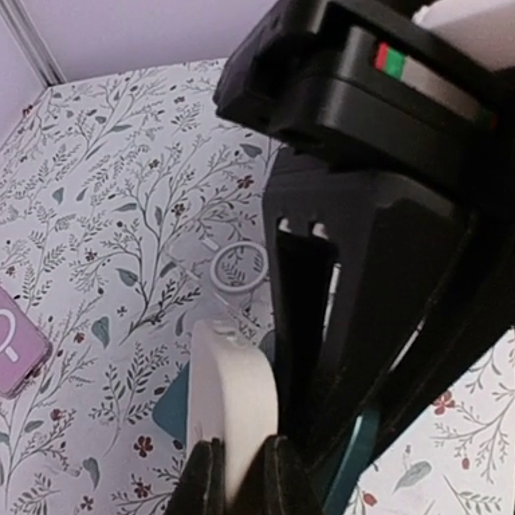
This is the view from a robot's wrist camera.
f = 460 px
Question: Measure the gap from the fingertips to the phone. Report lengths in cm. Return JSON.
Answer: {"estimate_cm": 39.5}

